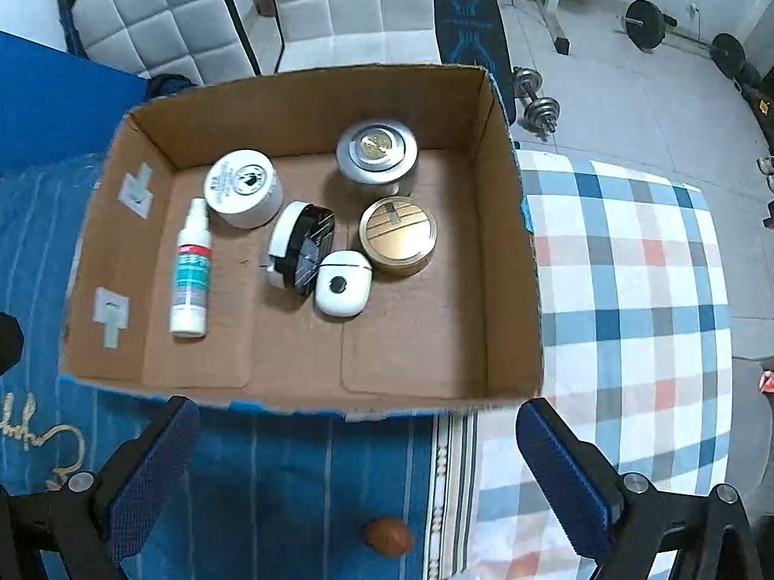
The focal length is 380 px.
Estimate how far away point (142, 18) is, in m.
0.59
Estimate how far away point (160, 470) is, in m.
0.08
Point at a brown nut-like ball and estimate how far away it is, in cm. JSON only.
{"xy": [389, 536], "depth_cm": 25.3}
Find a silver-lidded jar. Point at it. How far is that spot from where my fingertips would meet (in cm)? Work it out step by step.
Where the fingertips would meet: pixel (359, 391), depth: about 12.9 cm
Silver-lidded jar: pixel (375, 152), depth: about 29.7 cm
Ahead = object depth - fingertip depth = 29.7 - 12.9 = 16.8 cm
Right of the fingertips: about 1.5 cm
Down from the fingertips: about -14.6 cm
Straight-line distance = sqrt(ahead^2 + right^2 + down^2) = sqrt(16.8^2 + 1.5^2 + (-14.6)^2) = 22.3 cm
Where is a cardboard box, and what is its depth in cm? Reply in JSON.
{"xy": [450, 335], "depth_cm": 30.6}
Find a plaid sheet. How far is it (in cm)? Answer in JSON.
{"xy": [636, 316], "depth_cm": 29.1}
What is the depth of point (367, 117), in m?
0.32
